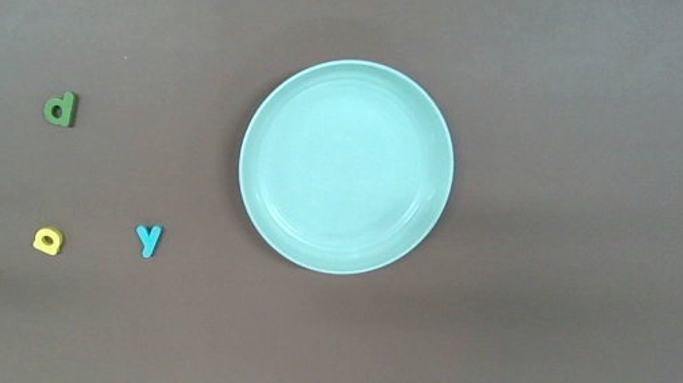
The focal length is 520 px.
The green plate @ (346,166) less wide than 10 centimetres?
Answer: No
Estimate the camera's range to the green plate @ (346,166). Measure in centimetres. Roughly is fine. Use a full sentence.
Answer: The picture puts the green plate @ (346,166) at a depth of 50 centimetres.
